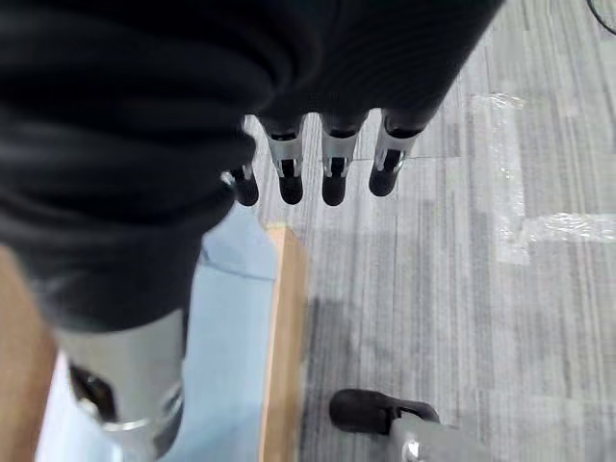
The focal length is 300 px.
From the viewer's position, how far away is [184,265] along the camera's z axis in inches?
2.61

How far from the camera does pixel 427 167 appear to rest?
62.1 cm

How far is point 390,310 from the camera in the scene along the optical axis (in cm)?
57.8

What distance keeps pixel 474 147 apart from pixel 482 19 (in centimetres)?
64.4

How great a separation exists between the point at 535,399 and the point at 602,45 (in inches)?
27.94

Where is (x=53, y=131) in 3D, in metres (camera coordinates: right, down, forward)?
(-0.034, -0.016, 0.043)

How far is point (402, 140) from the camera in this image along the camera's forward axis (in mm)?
130

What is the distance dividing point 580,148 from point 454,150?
0.710 feet

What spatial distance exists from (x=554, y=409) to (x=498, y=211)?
342mm

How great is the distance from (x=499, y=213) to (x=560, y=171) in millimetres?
135

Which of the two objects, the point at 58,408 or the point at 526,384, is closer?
the point at 58,408

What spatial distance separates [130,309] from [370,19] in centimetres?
7.8

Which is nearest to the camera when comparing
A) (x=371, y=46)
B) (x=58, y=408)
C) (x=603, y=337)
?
(x=371, y=46)

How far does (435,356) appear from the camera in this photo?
1.778 feet

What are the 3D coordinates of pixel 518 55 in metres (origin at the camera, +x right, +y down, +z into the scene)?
(0.476, -0.406, 0.640)

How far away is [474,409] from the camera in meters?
0.515

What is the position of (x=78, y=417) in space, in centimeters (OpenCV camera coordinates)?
(-10.0, 7.9, 14.1)

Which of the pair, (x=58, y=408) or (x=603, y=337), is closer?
(x=58, y=408)

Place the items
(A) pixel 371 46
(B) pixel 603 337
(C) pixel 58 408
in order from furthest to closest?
(B) pixel 603 337 → (C) pixel 58 408 → (A) pixel 371 46

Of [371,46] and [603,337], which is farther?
[603,337]

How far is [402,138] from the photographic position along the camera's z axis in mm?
127

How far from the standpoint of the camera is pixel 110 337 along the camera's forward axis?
60mm

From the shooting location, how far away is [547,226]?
1.786 feet
